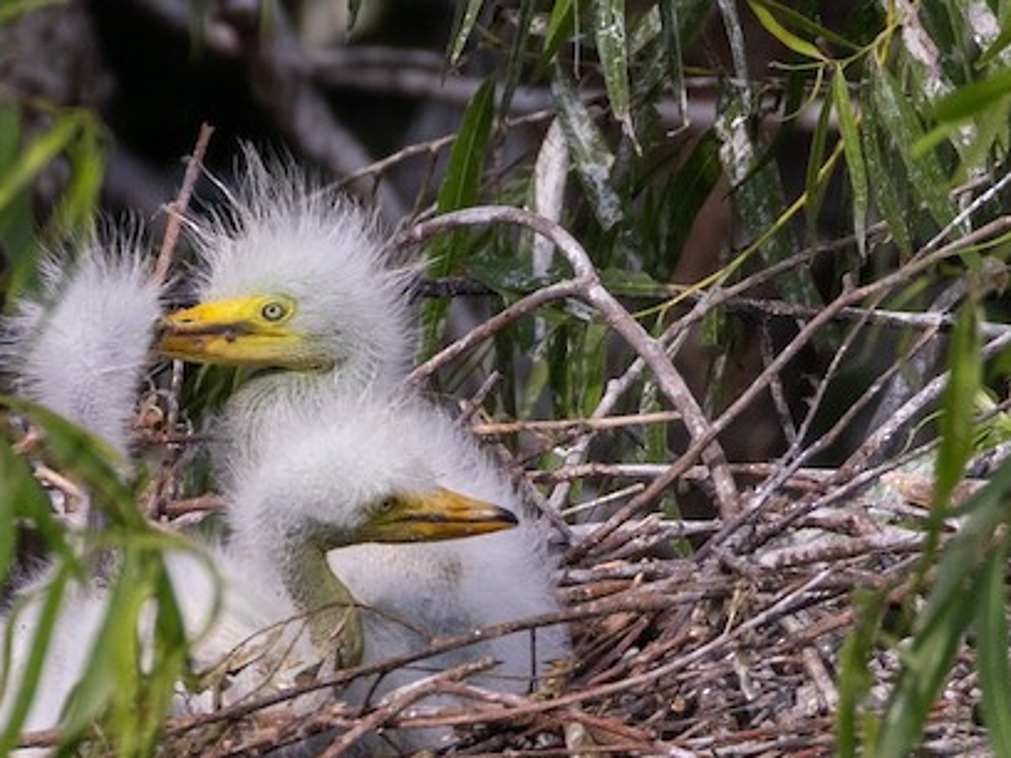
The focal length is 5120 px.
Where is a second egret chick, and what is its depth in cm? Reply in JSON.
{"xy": [340, 357], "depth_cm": 165.8}
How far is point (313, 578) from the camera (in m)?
1.569
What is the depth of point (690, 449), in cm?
159.4
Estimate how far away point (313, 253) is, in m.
1.671
